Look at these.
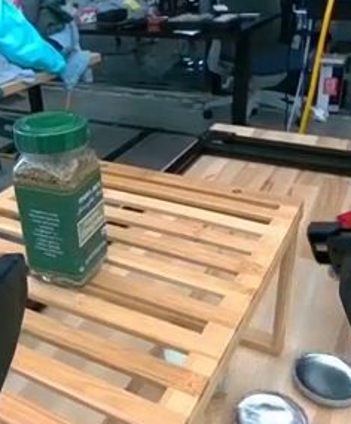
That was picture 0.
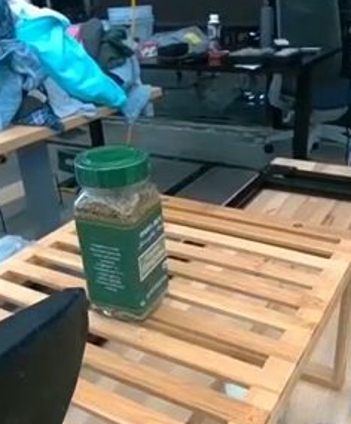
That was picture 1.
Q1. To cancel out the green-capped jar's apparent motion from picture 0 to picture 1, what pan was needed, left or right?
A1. right

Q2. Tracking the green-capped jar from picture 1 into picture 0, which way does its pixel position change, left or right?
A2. left

